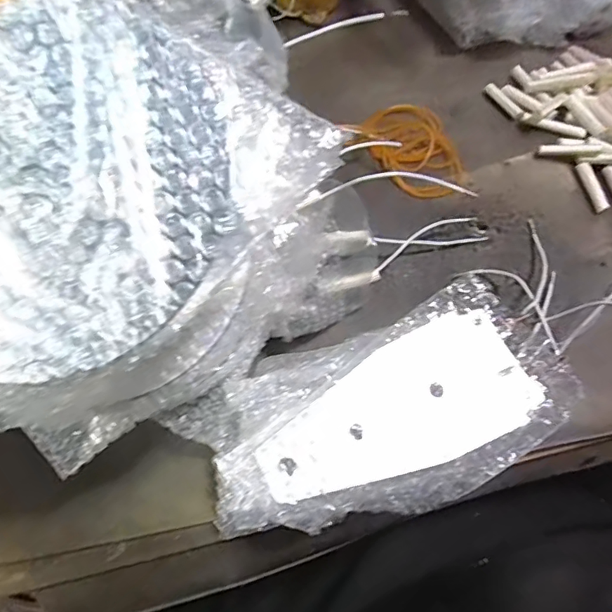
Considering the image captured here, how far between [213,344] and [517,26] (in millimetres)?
367

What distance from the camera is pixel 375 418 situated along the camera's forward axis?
244 mm

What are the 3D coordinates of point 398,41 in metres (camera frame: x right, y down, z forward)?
(0.075, -0.216, 0.406)

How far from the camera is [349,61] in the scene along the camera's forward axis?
404mm

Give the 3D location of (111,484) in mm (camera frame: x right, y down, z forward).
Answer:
(-107, 99, 264)

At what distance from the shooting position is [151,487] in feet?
0.88

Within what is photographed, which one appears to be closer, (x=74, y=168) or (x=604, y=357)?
(x=74, y=168)

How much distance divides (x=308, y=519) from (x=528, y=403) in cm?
12.3

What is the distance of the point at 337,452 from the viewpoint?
0.776 feet

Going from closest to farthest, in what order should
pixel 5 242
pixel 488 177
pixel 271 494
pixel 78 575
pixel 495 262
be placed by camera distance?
pixel 5 242
pixel 271 494
pixel 78 575
pixel 495 262
pixel 488 177

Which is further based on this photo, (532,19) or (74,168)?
(532,19)

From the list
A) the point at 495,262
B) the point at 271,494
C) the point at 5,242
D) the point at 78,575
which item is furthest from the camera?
the point at 495,262

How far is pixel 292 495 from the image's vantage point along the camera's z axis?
0.744 feet

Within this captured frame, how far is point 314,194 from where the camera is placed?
0.26 metres

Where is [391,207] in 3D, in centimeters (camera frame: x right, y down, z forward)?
(5.7, -6.6, 33.3)

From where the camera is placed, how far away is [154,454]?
0.28 m

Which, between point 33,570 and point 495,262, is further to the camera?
point 495,262

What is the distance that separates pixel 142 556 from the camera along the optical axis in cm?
25.7

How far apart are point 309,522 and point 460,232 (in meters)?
0.20

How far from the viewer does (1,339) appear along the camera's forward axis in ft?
0.47

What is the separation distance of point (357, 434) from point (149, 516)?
0.12 metres

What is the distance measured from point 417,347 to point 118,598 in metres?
0.21

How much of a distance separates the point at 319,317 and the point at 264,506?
10.4 centimetres
